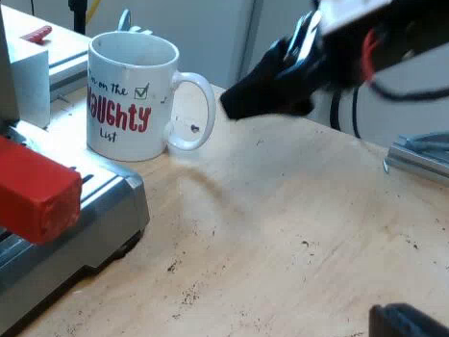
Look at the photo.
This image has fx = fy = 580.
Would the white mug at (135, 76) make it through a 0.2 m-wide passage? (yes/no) yes
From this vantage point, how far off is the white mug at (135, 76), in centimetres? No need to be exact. about 50 cm
